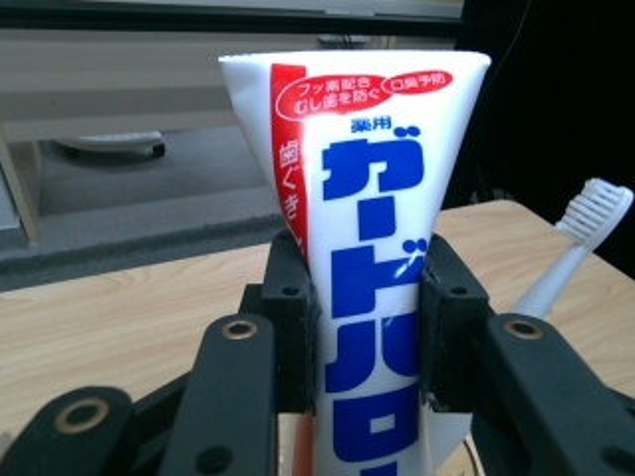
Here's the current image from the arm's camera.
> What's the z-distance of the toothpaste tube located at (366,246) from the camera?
The camera is 8.4 centimetres from the toothpaste tube located at (366,246).
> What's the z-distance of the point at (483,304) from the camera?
The camera is 7.7 centimetres from the point at (483,304).
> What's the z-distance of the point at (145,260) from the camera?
The camera is 123.2 centimetres from the point at (145,260).
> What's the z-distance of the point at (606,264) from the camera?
The camera is 49.8 centimetres from the point at (606,264).
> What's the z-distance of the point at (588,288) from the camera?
The camera is 45.7 centimetres from the point at (588,288).
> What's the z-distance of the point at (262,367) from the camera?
The camera is 6.2 centimetres from the point at (262,367).
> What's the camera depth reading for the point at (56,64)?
Depth: 103.7 centimetres.
